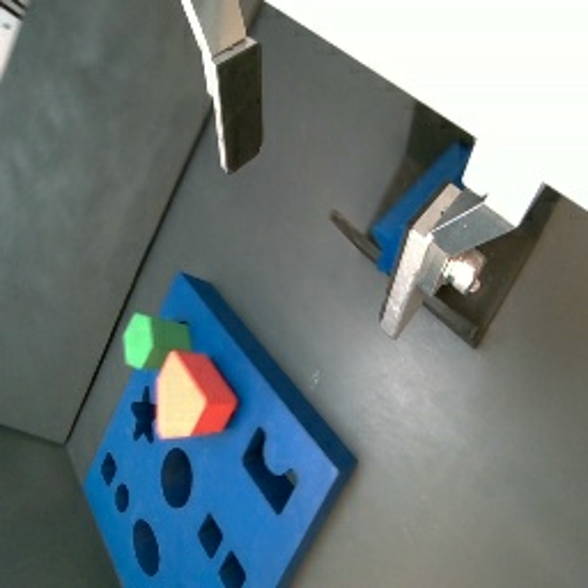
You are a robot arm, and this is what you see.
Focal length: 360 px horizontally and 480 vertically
- Could you tell me how far apart the spot at x=143, y=453 and the spot at x=129, y=265 really are (meters)?
- About 0.197m.
- How far into the scene is the spot at x=56, y=145, counting from the camera (meters)?
- 0.431m.
- I want to know how far the spot at x=189, y=164 is from the camera. (in meters)
- Around 0.473m.
